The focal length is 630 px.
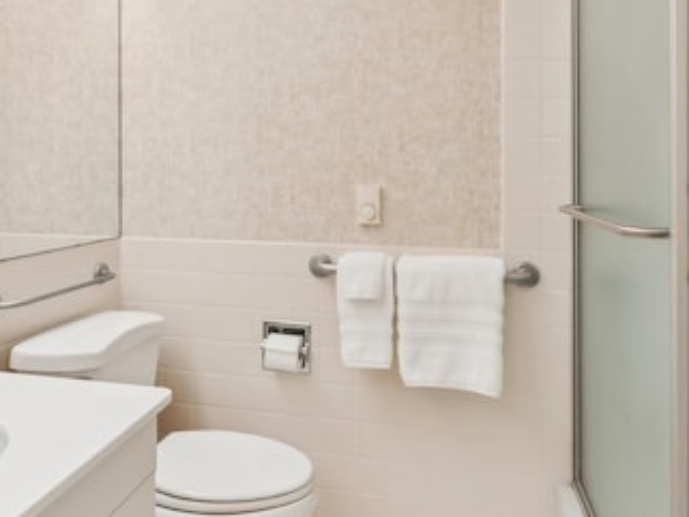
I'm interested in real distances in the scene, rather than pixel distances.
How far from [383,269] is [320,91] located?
1.77 feet

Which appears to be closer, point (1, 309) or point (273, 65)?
point (1, 309)

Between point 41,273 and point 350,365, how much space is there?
0.86 meters

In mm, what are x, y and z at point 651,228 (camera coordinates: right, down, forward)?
(505, -54, 1065)

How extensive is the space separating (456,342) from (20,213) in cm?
117

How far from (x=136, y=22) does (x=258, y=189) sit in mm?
661

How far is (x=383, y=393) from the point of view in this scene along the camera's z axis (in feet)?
6.06

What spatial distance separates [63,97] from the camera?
5.50ft

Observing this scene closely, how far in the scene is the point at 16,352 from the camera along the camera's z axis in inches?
57.9

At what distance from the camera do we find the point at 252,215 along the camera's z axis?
187cm

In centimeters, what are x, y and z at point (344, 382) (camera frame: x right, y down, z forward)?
(0, 35, 187)

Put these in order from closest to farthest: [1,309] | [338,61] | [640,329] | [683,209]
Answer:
1. [683,209]
2. [640,329]
3. [1,309]
4. [338,61]

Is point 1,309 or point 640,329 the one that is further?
point 1,309

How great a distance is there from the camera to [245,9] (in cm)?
179

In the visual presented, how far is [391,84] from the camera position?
5.71 feet

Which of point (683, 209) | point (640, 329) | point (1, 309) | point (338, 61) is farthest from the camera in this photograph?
point (338, 61)

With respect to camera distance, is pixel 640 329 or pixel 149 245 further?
pixel 149 245

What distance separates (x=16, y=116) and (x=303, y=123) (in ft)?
2.49

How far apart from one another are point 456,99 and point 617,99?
517mm

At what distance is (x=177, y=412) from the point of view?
199 centimetres

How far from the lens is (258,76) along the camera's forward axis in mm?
1805

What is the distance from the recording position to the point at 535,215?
172 centimetres

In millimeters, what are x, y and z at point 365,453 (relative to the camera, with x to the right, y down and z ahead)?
(57, 549, 1878)
